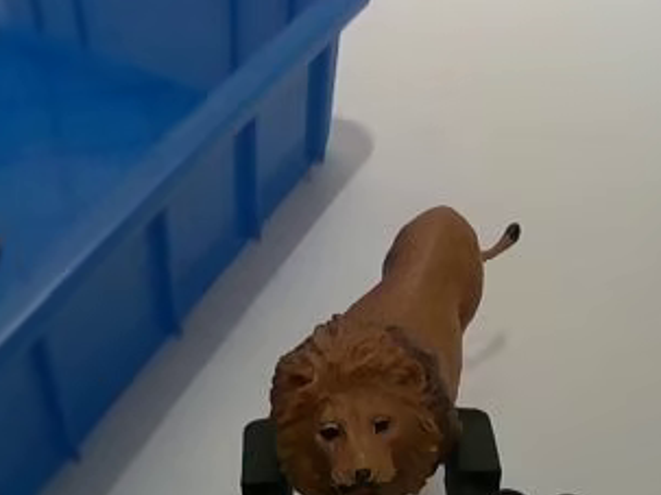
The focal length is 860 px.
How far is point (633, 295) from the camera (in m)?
0.29
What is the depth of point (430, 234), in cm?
19.3
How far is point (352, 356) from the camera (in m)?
0.16
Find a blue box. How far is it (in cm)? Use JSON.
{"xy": [101, 62], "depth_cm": 35.4}
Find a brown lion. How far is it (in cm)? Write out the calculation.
Location: (363, 393)
Opposite edges: (289, 353), (452, 404)
Size in pixels = sqrt((452 - 289)^2 + (404 - 353)^2) = 171 px
Actual size ≈ 3.1 cm
Distance = focal length * actual size / size in pixels = 860 * 3.1 / 171 = 15.6 cm
